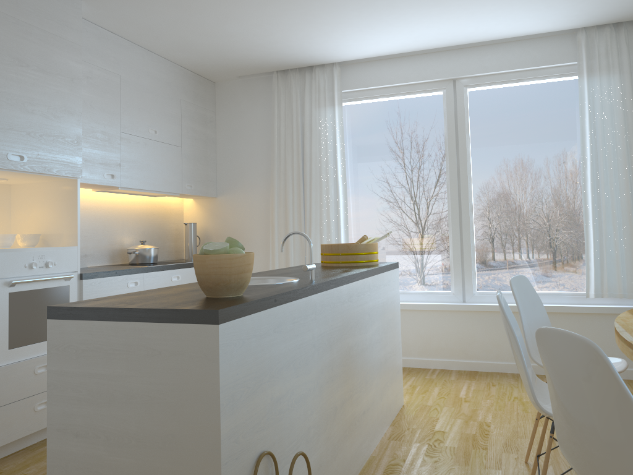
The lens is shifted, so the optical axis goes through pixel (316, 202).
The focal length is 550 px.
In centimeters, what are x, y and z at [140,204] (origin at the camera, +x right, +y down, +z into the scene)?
(-158, 1, 491)

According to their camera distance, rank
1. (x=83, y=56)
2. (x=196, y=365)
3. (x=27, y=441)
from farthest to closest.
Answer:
(x=83, y=56), (x=27, y=441), (x=196, y=365)

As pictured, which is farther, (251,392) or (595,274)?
(595,274)

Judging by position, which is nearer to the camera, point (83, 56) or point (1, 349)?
point (1, 349)

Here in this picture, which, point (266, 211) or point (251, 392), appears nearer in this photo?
point (251, 392)

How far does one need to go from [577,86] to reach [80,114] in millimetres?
3752

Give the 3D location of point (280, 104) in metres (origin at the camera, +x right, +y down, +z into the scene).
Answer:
(-0.34, -0.93, 5.16)

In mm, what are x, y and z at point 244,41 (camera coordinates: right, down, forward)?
(-572, -1284, 4344)

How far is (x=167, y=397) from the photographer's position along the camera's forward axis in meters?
1.52

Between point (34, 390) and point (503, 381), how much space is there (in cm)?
321

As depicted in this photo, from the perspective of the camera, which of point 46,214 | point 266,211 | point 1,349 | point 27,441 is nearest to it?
point 1,349

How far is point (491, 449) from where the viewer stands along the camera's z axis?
2862 millimetres

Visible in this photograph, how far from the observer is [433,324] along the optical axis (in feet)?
15.2

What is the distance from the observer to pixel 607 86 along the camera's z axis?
4189mm

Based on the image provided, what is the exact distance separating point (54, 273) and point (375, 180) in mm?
2769

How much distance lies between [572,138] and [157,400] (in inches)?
157

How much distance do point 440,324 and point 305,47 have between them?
8.45 feet

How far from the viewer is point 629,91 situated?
4.14 meters

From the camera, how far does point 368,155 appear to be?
197 inches

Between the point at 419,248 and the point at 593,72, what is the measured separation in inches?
77.6

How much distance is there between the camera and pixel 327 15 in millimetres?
3891

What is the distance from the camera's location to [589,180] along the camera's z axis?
166 inches

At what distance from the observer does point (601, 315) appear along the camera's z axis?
13.8 feet
